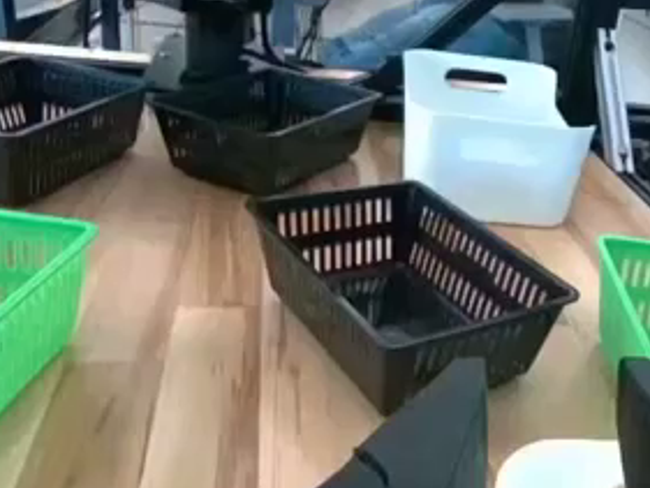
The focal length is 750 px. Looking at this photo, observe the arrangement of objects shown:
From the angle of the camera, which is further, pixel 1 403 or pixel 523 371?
pixel 523 371

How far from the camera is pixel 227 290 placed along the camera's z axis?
1.506ft

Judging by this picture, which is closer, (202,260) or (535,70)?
(202,260)

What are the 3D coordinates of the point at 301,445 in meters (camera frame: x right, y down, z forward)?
(-0.009, 0.090, 0.342)

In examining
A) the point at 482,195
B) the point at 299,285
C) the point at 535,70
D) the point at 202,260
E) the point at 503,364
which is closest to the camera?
the point at 503,364

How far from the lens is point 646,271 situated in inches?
16.24

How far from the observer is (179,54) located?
31.48 inches

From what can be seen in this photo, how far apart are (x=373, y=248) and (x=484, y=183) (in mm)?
123

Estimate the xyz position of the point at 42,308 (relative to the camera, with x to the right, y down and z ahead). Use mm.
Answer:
(-116, 28, 351)

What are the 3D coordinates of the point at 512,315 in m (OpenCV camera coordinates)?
(0.089, 0.034, 0.347)

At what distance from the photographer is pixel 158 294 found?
0.453 metres

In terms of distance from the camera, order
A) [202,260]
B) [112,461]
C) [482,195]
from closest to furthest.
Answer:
[112,461] → [202,260] → [482,195]

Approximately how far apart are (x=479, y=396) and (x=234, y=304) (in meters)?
0.364

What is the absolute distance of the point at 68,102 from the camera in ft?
2.170

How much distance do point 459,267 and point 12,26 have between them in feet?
6.448

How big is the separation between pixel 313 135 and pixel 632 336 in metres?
0.319

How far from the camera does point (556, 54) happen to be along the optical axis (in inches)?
30.43

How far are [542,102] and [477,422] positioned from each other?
60.8 cm

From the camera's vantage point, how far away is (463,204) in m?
0.563

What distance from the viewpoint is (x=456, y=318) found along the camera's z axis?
436mm

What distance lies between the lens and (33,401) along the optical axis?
1.202 feet

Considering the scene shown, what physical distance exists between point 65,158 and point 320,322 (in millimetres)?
258

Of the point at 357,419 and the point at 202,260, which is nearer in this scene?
the point at 357,419
